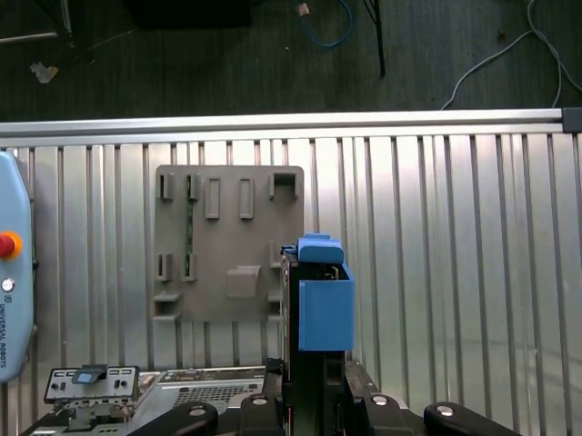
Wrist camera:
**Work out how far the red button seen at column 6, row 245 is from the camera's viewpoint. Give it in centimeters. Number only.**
44.0

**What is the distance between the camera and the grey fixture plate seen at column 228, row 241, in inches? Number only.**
19.6

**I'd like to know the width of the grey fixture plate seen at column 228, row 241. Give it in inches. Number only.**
7.2

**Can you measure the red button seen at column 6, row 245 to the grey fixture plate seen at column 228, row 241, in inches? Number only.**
10.7

